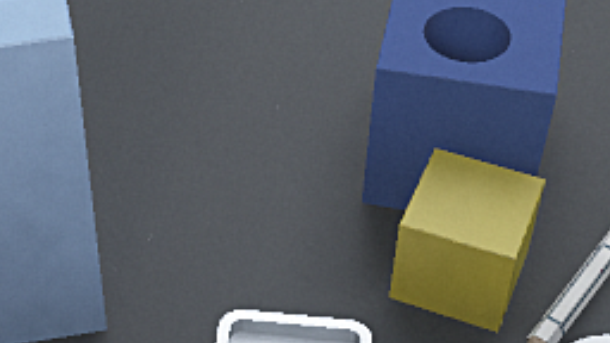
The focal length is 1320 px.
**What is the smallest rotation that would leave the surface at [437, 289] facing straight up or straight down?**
90 degrees

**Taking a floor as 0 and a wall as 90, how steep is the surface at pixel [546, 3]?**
0 degrees

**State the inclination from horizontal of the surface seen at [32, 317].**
90 degrees

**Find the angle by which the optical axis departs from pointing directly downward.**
44 degrees

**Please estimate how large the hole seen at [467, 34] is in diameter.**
0.03 m

